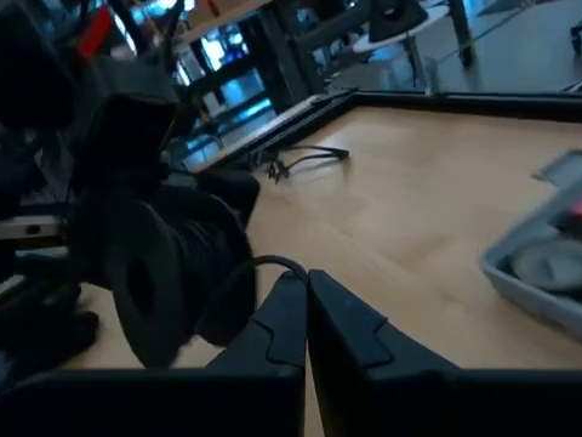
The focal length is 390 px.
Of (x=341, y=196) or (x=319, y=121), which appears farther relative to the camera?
(x=319, y=121)

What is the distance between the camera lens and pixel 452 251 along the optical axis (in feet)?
0.932

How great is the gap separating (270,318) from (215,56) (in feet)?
9.431

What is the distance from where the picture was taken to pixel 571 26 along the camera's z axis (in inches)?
105.43

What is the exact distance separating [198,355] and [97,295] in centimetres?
21.7

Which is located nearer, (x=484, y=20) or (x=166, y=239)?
(x=166, y=239)

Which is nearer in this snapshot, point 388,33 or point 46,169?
point 46,169

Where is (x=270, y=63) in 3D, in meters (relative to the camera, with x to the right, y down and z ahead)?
(-0.140, -1.050, 2.675)

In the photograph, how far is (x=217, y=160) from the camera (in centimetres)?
62.7

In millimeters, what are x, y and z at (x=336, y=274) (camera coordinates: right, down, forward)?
(35, 45, 314)

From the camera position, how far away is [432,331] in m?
0.235

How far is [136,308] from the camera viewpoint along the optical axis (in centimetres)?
16.0

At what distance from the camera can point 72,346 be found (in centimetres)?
36.2

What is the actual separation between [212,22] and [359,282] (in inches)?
96.73

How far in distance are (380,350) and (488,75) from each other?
119.67 inches

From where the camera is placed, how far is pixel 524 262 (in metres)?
0.225

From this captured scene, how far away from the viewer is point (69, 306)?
41.5 centimetres

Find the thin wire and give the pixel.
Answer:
(275,260)
